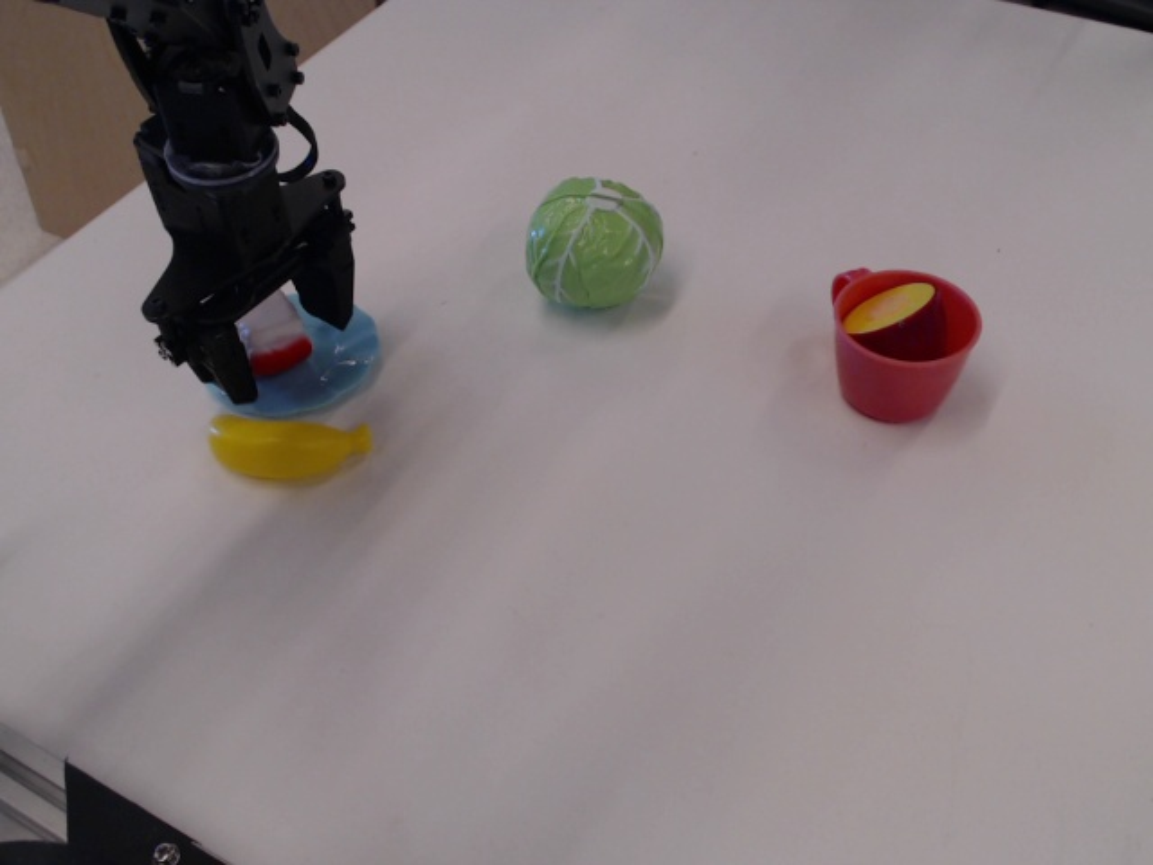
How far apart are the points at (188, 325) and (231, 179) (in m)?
0.07
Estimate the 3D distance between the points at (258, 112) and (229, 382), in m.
0.11
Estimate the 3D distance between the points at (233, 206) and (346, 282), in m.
0.08
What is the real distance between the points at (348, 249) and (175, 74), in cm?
11.5
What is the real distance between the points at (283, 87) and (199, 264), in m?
0.08
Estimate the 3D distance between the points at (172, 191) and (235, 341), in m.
0.06
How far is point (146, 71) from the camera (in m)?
0.37
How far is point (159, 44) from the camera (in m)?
0.38
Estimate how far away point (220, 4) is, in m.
0.34
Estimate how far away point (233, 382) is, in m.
0.45
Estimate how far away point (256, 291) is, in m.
0.45
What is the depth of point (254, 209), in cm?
41.3
